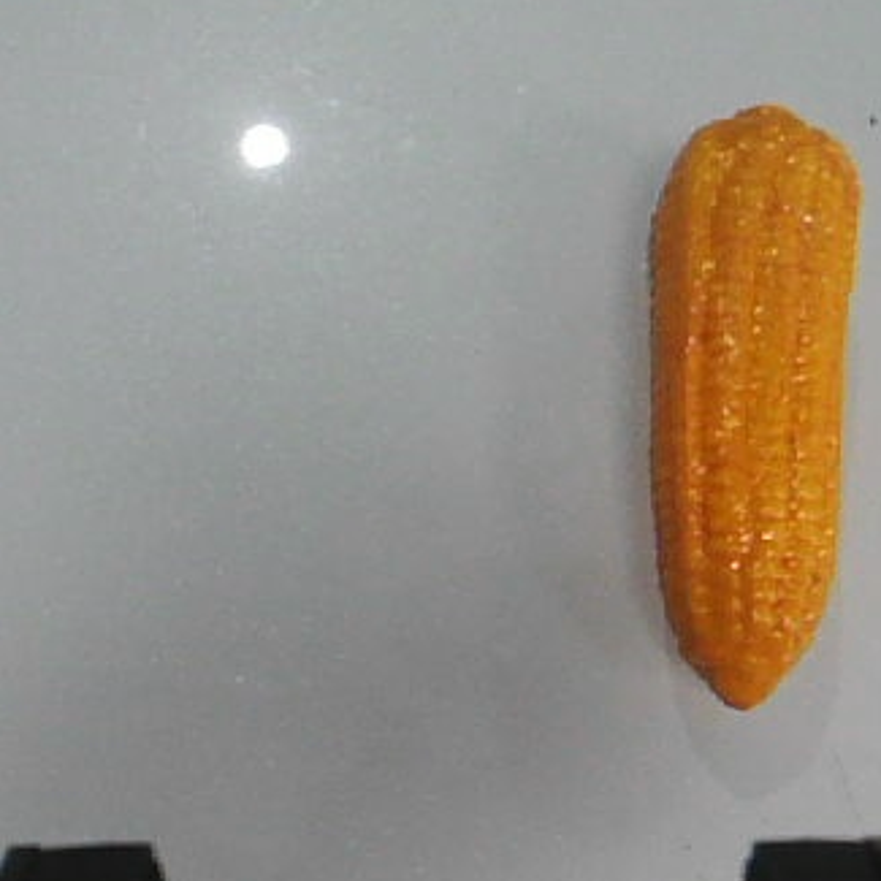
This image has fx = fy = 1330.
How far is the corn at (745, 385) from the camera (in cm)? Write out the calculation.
Real size ≈ 13.6 cm
Opposite edges: (726, 699), (762, 107)
Size in pixels = √((762 - 726)² + (699 - 107)²) = 593 px
Depth = focal length · real size / size in pixels = 1330 · 13.6 / 593 = 30.5 cm
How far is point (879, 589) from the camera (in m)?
0.320
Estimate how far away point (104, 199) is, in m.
0.347
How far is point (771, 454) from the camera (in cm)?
28.9
